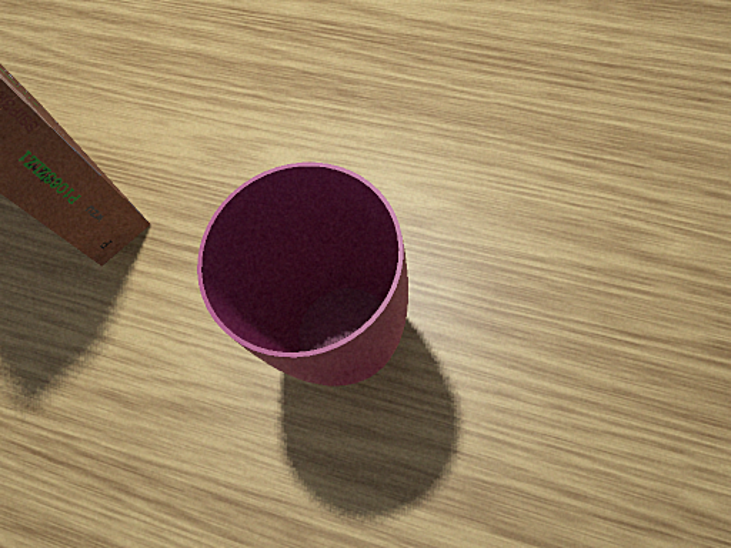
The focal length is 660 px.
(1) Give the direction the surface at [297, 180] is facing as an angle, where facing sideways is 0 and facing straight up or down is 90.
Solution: 0°
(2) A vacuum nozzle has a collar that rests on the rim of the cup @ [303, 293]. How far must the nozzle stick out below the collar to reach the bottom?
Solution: 10.8 cm
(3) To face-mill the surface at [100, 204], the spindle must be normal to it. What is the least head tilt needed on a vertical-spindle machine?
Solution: 90°
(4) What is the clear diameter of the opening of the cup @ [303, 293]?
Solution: 7.3 cm
